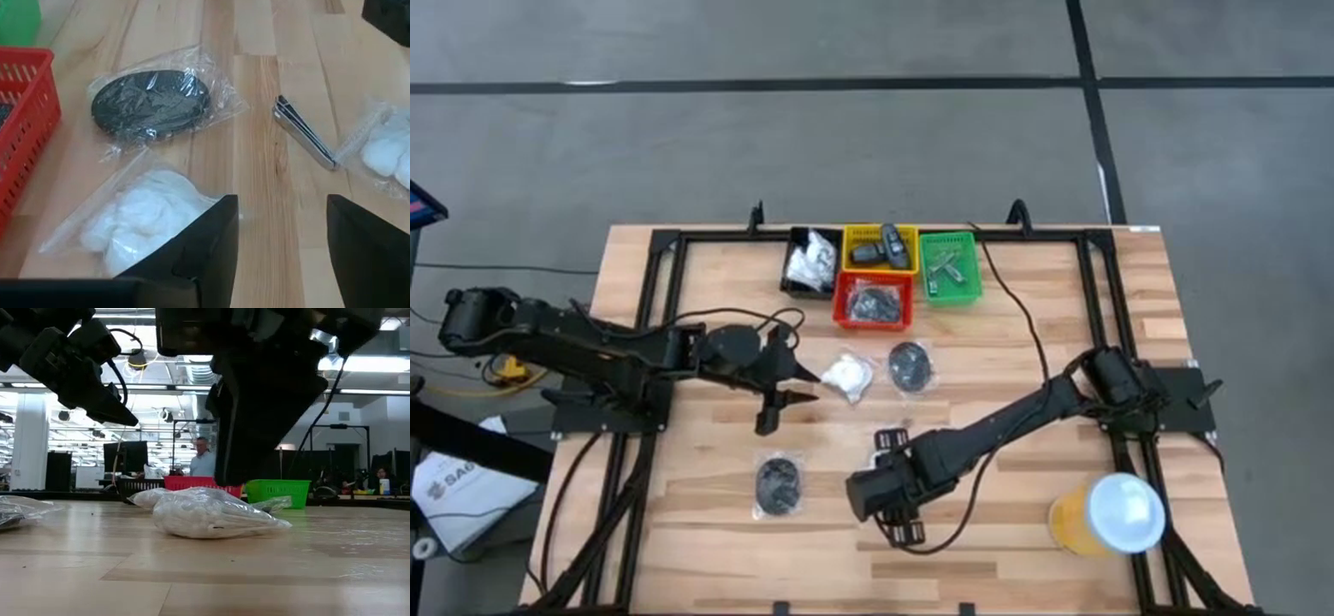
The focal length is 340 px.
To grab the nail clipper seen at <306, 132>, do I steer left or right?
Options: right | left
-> right
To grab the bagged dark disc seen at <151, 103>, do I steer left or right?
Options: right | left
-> left
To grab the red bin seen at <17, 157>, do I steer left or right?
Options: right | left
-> left
